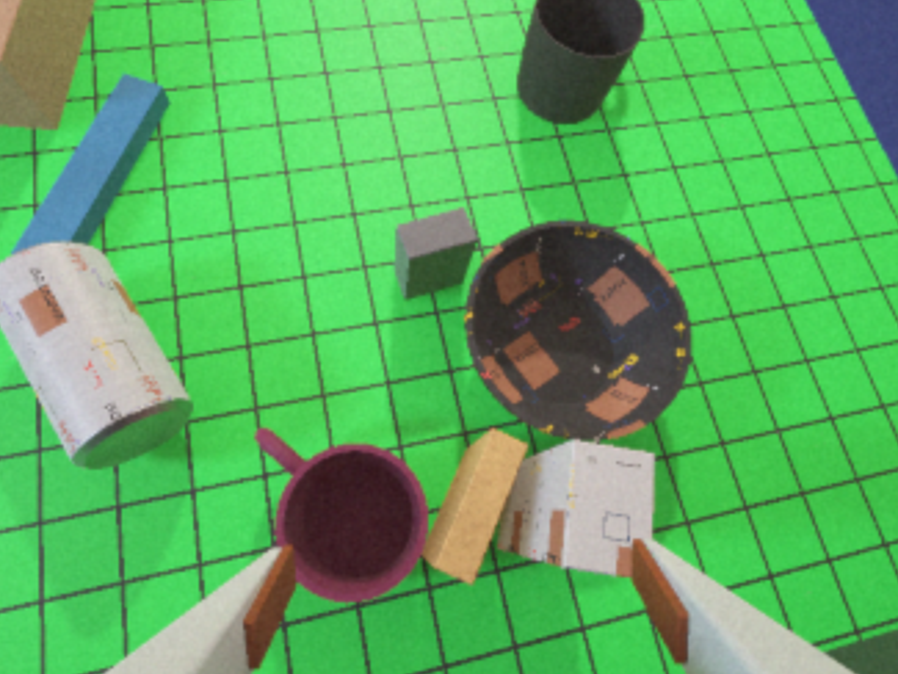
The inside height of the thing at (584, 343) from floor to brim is 0.049 m.
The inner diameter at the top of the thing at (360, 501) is 0.067 m.
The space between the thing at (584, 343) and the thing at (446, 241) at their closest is 0.008 m.
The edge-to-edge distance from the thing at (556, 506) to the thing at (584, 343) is 0.015 m.
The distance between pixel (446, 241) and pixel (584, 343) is 0.128 m.
